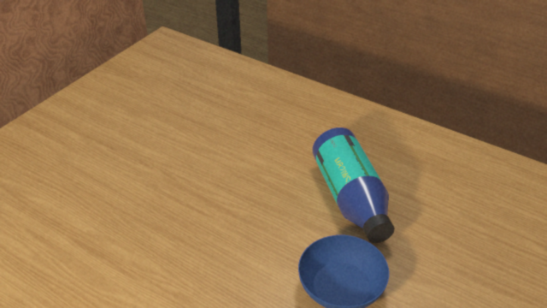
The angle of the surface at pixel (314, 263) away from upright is 41°.
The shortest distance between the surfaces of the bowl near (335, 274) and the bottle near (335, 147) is 1.0cm.
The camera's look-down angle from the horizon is 41°.
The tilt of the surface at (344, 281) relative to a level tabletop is 0°.
